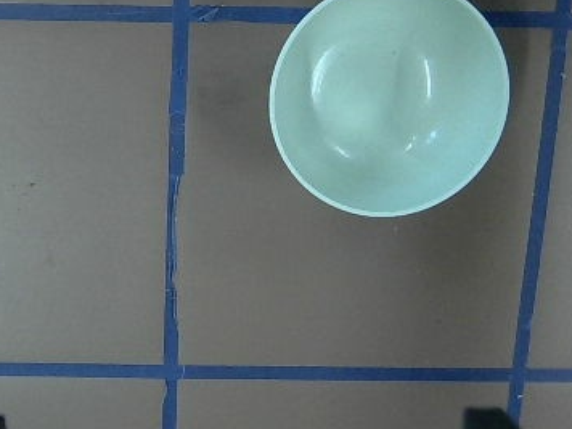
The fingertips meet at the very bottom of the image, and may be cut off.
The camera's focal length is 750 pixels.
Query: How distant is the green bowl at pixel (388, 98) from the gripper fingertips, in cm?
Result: 34.6 cm
